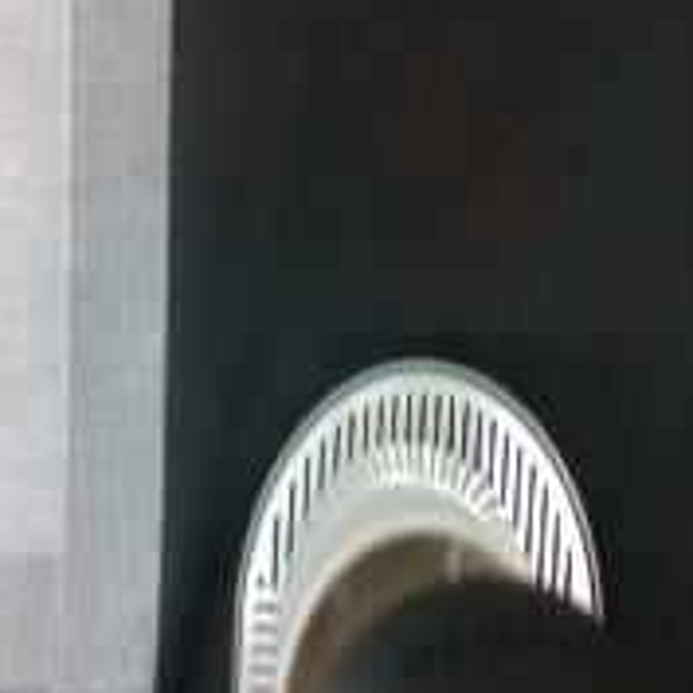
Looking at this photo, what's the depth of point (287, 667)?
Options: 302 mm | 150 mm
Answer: 302 mm
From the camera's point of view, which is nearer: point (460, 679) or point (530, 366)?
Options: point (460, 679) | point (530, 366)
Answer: point (460, 679)
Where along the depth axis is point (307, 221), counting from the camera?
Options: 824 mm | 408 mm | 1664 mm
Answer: 408 mm
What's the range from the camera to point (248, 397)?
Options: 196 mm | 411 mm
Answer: 411 mm
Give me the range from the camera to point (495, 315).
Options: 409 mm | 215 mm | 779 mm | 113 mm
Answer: 409 mm
